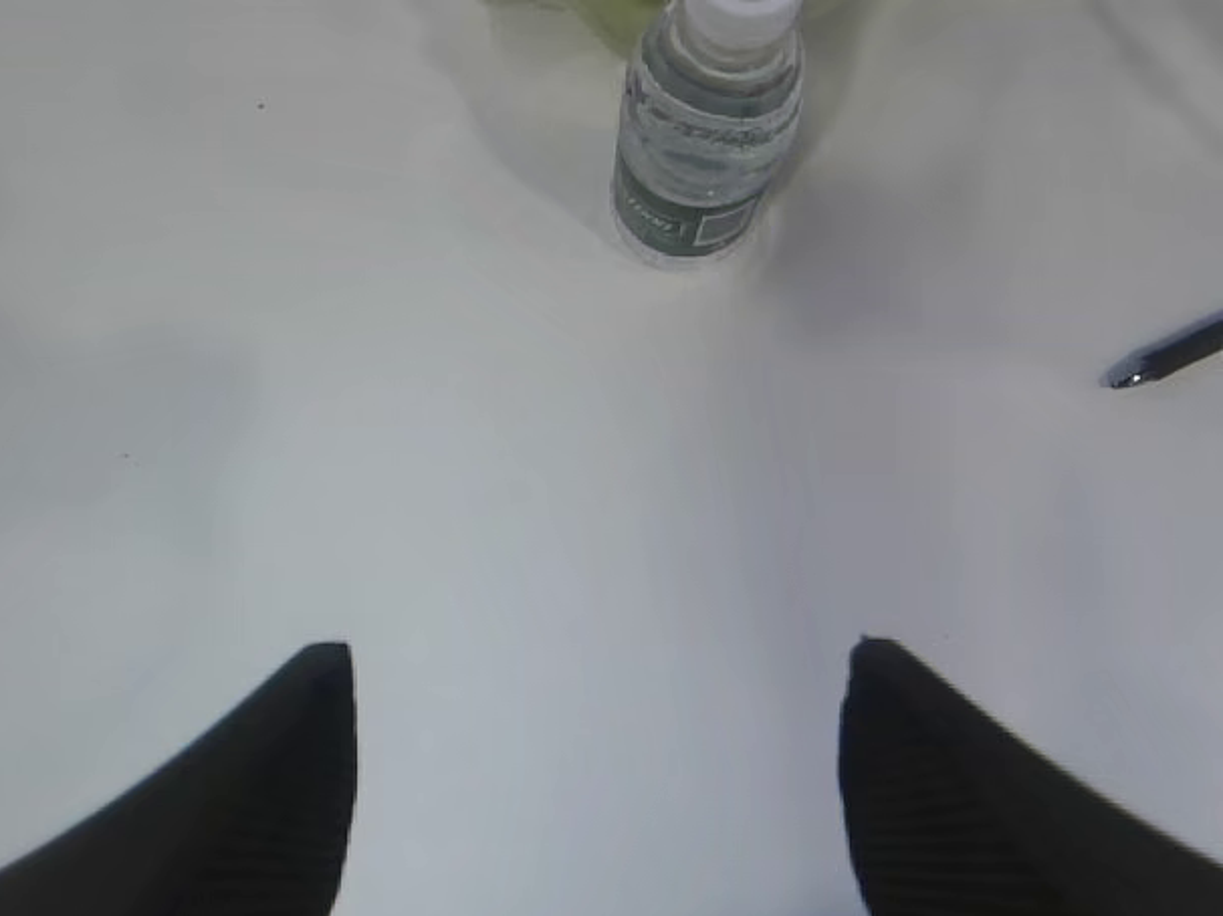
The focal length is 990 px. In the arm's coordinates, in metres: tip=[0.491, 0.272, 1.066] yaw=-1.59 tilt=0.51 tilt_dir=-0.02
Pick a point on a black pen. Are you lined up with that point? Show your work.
Black pen: at (1167, 358)
Where the gripper would land: (586, 633)
Error right in the picture ≈ 0.241 m
Error up in the picture ≈ 0.116 m
Picture right, in the arm's axes = (cos(yaw), sin(yaw)) = (cos(-1.59), sin(-1.59)) = (-0.019, -1.000)
Picture up, in the arm's axes = (-sin(yaw), cos(yaw)) = (1.000, -0.019)
Move = error right * picture right + error up * picture up = 0.241 * (-0.019, -1.000) + 0.116 * (1.000, -0.019) = (0.111, -0.243) m
Goal = tip + move = (0.491, 0.272) + (0.111, -0.243) = (0.602, 0.029) m
Distance to move = sqrt(0.111^2 + (-0.243)^2) = 0.267 m
Lined up (within 0.02 m)? 0.267 >= 0.02, so no
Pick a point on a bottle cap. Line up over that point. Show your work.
Bottle cap: at (759, 29)
Where the gripper would land: (586, 633)
Error right in the picture ≈ 0.044 m
Error up in the picture ≈ 0.164 m
Picture right, in the arm's axes = (cos(yaw), sin(yaw)) = (cos(-1.59), sin(-1.59)) = (-0.019, -1.000)
Picture up, in the arm's axes = (-sin(yaw), cos(yaw)) = (1.000, -0.019)
Move = error right * picture right + error up * picture up = 0.044 * (-0.019, -1.000) + 0.164 * (1.000, -0.019) = (0.163, -0.047) m
Goal = tip + move = (0.491, 0.272) + (0.163, -0.047) = (0.654, 0.225) m
Distance to move = sqrt(0.163^2 + (-0.047)^2) = 0.170 m
Lined up to begin with (within 0.02 m)? 0.170 >= 0.02, so no
